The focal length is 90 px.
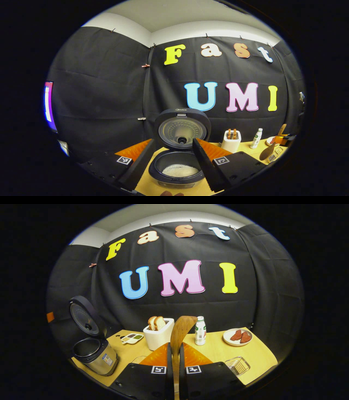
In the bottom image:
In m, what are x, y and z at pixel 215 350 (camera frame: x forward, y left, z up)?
(0.388, -0.220, -0.290)

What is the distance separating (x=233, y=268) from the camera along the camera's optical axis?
24.20 inches

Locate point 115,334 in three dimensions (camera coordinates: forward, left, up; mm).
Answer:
(613, 544, -314)

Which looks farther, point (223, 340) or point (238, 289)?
point (238, 289)

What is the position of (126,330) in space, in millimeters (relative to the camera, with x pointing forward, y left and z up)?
(709, 470, -290)

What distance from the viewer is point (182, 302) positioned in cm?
70.1

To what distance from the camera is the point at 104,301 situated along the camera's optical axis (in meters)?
0.74

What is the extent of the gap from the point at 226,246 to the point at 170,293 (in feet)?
2.59

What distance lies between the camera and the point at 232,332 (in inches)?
20.32

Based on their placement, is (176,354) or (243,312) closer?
(176,354)

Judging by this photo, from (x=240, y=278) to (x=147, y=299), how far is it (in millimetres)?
861

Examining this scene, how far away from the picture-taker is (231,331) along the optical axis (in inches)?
20.40

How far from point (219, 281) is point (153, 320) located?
608mm

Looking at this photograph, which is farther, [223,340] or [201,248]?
[201,248]

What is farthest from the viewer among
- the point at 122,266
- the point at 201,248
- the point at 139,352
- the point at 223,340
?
the point at 122,266

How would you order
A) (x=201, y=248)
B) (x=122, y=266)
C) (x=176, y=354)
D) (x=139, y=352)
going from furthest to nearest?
1. (x=122, y=266)
2. (x=201, y=248)
3. (x=139, y=352)
4. (x=176, y=354)

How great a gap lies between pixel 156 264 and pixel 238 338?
2.954 ft

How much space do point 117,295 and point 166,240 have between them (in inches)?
31.09

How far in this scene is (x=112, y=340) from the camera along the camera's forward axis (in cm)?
50.7

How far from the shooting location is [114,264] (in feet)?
2.30

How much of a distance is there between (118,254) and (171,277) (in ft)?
2.41

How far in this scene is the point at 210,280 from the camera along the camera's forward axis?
653 millimetres

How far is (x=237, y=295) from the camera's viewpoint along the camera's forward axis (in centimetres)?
64.5
